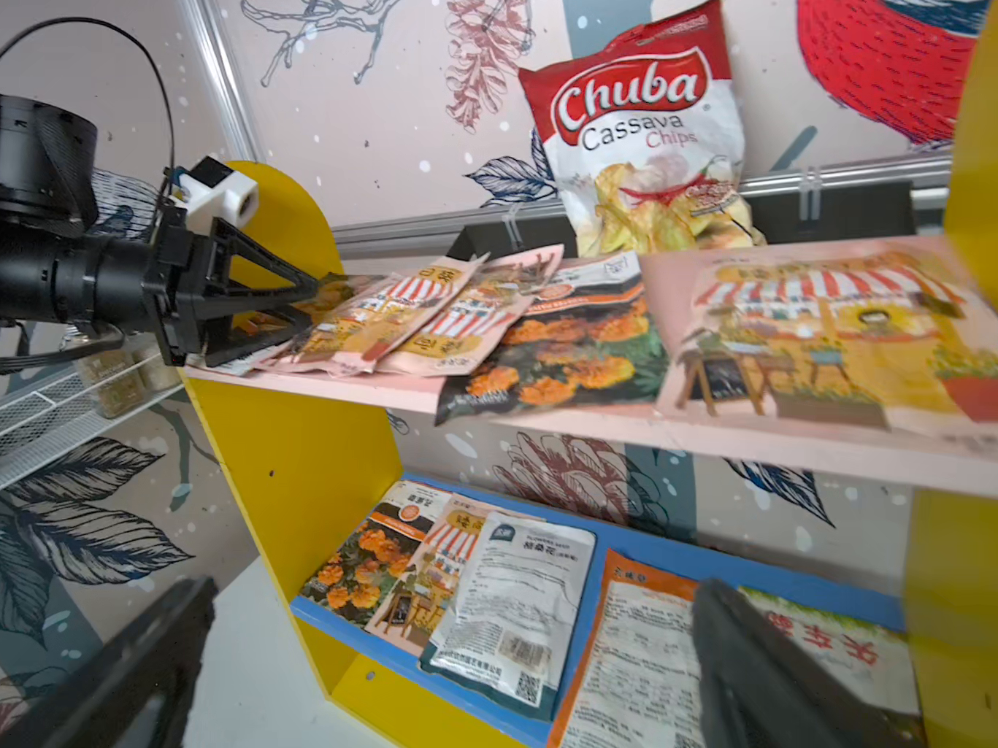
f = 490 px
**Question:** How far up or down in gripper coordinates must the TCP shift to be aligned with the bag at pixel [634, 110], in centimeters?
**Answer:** 5 cm up

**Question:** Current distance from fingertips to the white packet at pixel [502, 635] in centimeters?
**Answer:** 37 cm

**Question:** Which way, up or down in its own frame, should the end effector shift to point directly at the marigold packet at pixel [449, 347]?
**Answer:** down

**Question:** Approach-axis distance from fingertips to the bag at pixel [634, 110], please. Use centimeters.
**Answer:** 40 cm

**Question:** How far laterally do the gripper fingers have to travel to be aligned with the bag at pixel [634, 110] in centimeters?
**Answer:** 16 cm right

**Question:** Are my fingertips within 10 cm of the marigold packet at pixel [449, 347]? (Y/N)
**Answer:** N

